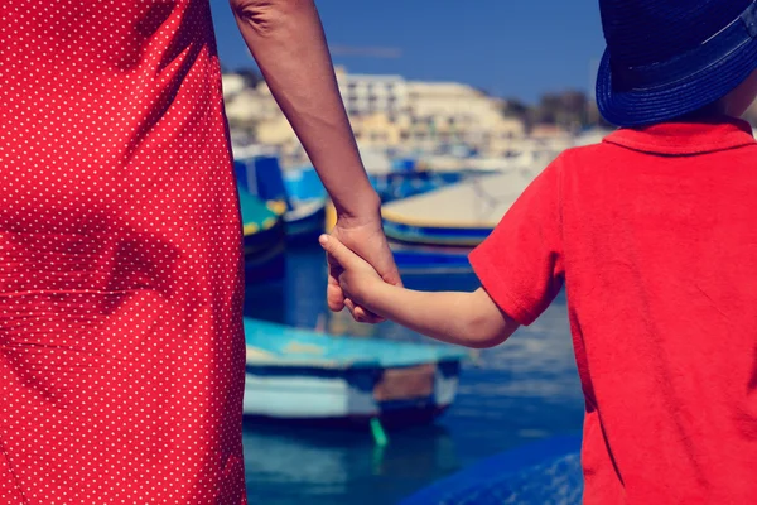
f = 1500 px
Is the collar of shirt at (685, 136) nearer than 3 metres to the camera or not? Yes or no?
Yes.
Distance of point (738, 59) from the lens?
About 1.62 metres from the camera.
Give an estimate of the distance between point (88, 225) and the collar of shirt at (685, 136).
I'd say 0.65 metres.
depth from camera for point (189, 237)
Estimated at 1.58 metres.
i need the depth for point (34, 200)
Maybe 1.57 metres.
